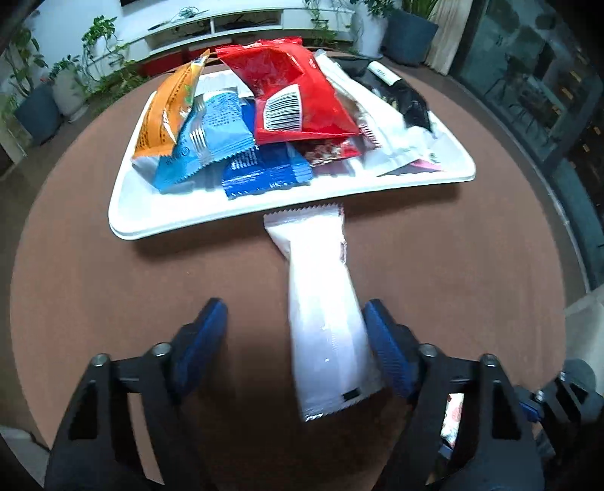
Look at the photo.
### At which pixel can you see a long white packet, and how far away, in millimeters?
(321, 302), 124 mm

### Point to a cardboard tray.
I can't see the cardboard tray here.

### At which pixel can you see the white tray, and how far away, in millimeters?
(151, 227), 126 mm

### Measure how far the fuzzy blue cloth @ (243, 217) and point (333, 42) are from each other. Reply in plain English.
I don't see any fuzzy blue cloth in this image.

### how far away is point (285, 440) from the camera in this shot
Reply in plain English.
I'd say 104 mm.

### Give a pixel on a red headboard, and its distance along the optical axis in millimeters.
I can't find the red headboard in this picture.

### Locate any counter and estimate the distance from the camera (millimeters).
(113, 287), 141 mm

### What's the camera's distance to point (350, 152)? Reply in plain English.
I'd say 167 mm.

